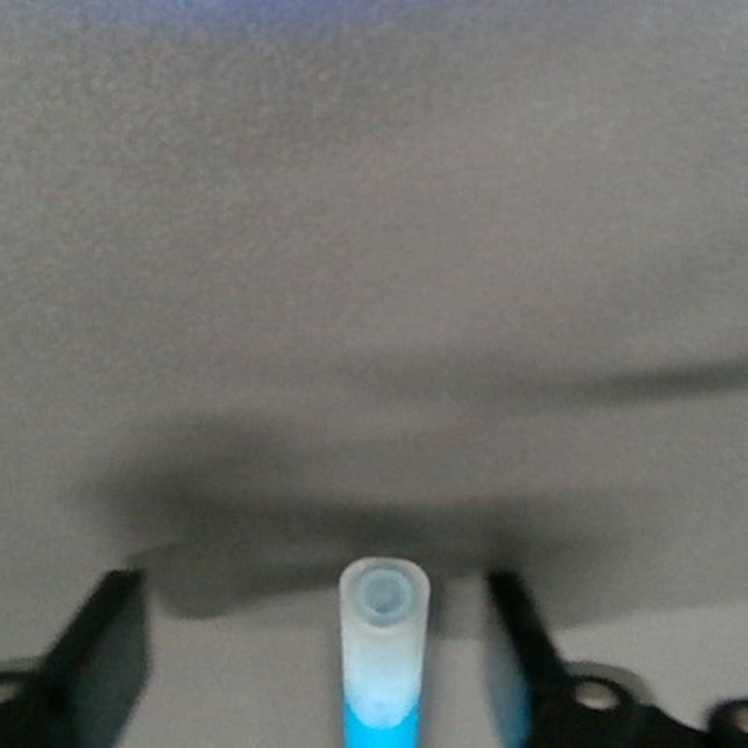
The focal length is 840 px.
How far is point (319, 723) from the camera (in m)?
0.18
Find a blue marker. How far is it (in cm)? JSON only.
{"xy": [383, 592], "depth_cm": 13.6}
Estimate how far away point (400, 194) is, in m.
0.10
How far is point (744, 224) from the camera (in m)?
0.10
